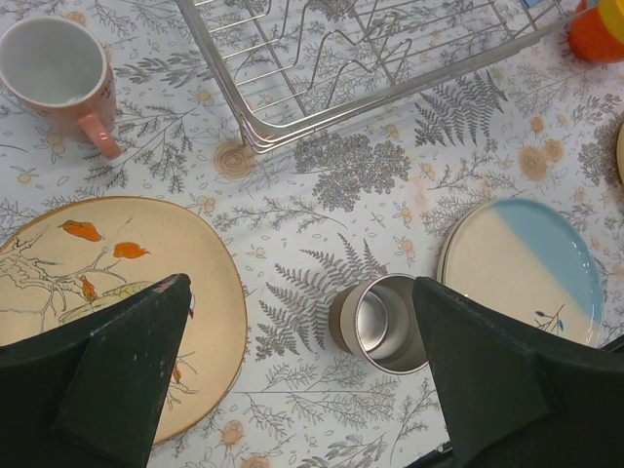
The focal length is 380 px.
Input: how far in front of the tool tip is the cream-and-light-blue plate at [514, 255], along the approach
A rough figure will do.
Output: 17 cm
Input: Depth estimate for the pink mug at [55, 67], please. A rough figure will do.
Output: 30 cm
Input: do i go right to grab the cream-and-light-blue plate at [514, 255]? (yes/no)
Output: Yes
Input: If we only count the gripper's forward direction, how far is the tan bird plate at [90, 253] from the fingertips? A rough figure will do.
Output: 11 cm
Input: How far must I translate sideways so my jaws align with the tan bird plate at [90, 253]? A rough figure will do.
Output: Left: 18 cm
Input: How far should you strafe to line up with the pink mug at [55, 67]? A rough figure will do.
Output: Left: 20 cm
